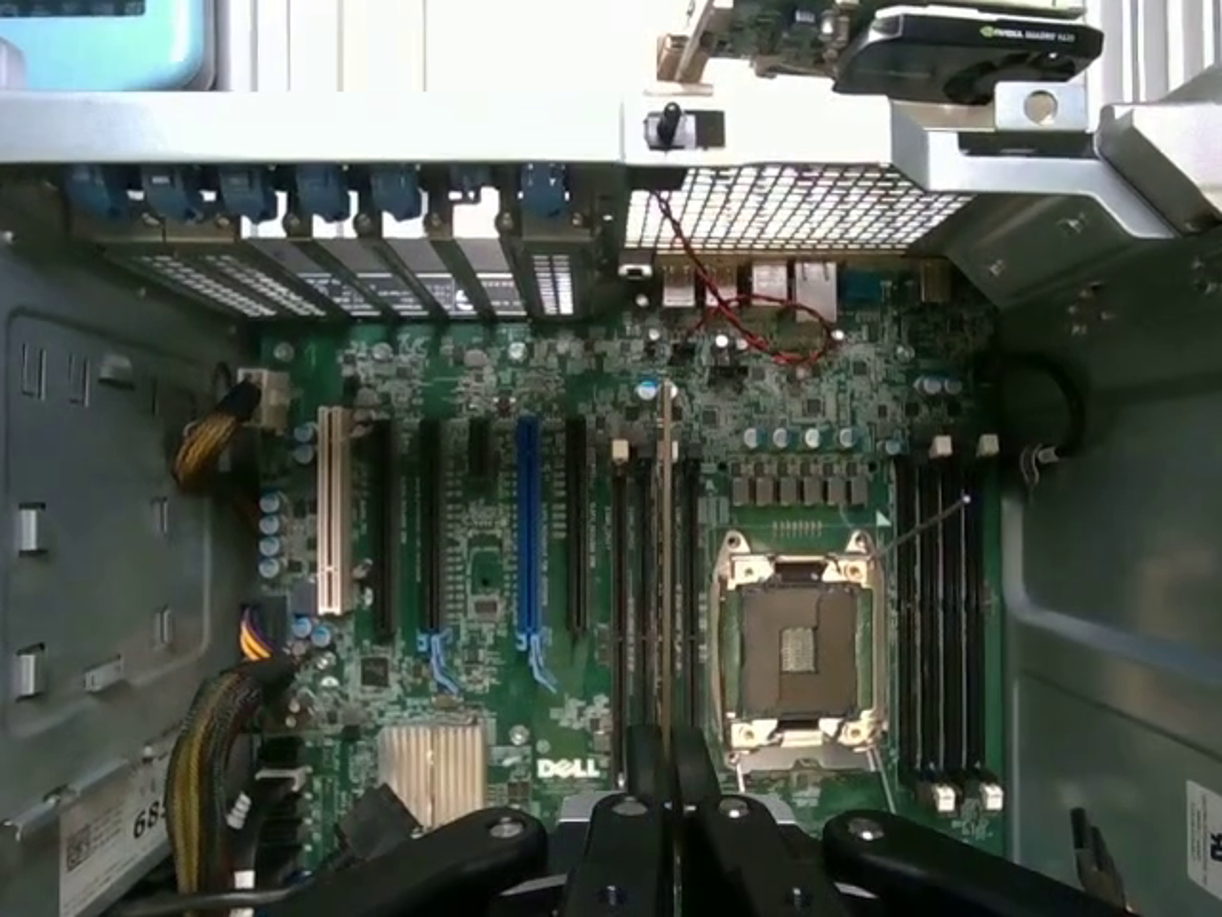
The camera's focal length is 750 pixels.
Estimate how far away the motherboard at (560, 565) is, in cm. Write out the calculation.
True size: about 32.0 cm
Edges: (259, 573), (998, 554)
Size in the image = sqrt((998 - 259)^2 + (573 - 554)^2) = 739 px
Distance = focal length * true size / size in the image = 750 * 32.0 / 739 = 32.5 cm
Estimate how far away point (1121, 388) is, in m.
0.26
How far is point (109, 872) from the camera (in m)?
0.24
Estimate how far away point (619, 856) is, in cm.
9.3
